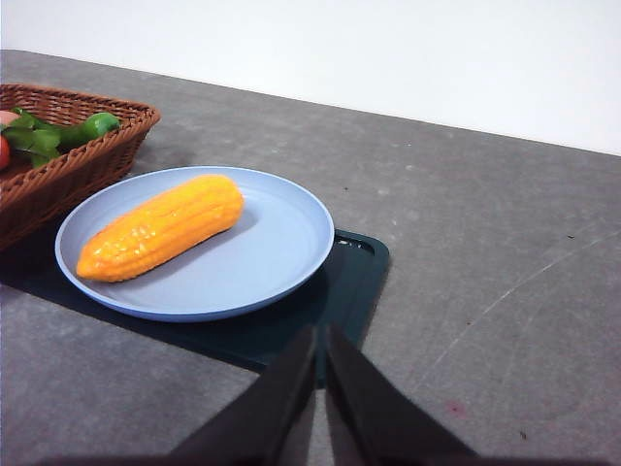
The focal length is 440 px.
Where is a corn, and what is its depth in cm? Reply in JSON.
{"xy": [201, 208], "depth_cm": 33.0}
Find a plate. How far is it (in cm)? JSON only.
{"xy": [248, 266], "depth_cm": 33.3}
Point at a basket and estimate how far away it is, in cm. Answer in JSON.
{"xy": [40, 193], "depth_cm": 32.8}
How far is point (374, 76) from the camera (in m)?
0.690
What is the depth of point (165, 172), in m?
0.402
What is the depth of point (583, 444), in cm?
23.8
